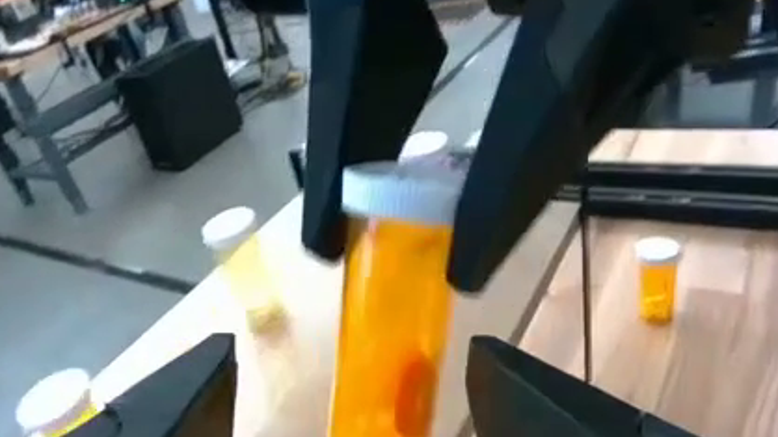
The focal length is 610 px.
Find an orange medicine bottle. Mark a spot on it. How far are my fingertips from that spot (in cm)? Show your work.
Where the fingertips would meet: pixel (364, 364), depth ≈ 11.0 cm
Orange medicine bottle: pixel (399, 196), depth ≈ 8.8 cm
Forward = object depth − fingertip depth = 8.8 − 11.0 = -2.2 cm
Right of the fingertips ≈ 0.3 cm
Down from the fingertips ≈ -2.8 cm
Distance = √(forward² + right² + down²) = √((-2.2)² + 0.3² + (-2.8)²) = 3.6 cm
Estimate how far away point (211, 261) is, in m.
2.405
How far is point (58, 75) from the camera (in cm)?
349.4
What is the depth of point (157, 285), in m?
2.354
